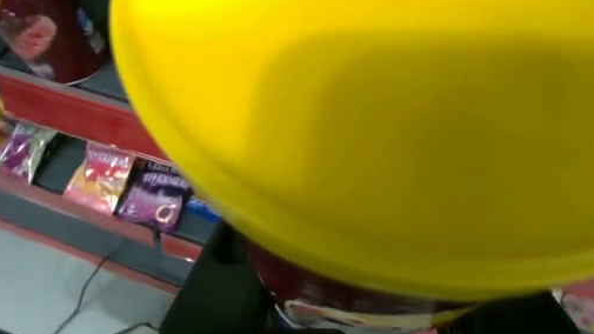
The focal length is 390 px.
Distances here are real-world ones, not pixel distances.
**I'd like to know the distance between the spot at (80, 280) and the spot at (44, 175). Use a full sentence.**
The spot at (80, 280) and the spot at (44, 175) sit about 45.6 centimetres from each other.

**How do the spot at (48, 224) and the spot at (44, 175) compare, which is closer to the camera? Use a full sentence.**
Depth-wise, of the spot at (48, 224) and the spot at (44, 175), the nearer is the spot at (44, 175).

**Out of the spot at (149, 147) and the spot at (100, 313), which is closer in? Use a full sentence.**
Measured from the camera, the closer of the spot at (149, 147) and the spot at (100, 313) is the spot at (149, 147).

**Is the spot at (106, 304) in excess of 260 centimetres from the lens? Return a boolean.**
False

**Depth estimate for the spot at (80, 280), please. Tell me briefly.**
The spot at (80, 280) is at a depth of 110.7 centimetres.

**Report the depth value at the spot at (49, 93). Tell me briefly.**
The scene depth at the spot at (49, 93) is 32.7 centimetres.

**What's the length of the vector from the spot at (149, 147) to the spot at (100, 313)? Use a full sentence.**
The segment joining the spot at (149, 147) and the spot at (100, 313) has a length of 92.7 centimetres.

